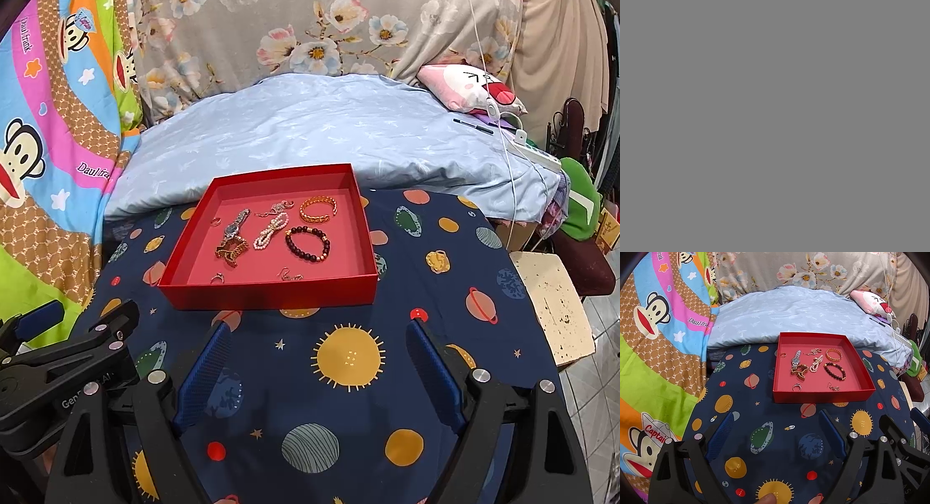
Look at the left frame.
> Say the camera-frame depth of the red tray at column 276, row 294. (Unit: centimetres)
About 25.8 cm
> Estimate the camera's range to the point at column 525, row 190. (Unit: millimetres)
About 423 mm
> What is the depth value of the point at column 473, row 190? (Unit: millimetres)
About 435 mm
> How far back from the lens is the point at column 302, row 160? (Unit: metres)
About 0.453 m
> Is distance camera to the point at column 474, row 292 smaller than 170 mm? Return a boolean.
False
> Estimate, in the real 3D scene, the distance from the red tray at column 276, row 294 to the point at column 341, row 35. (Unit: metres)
About 1.102 m
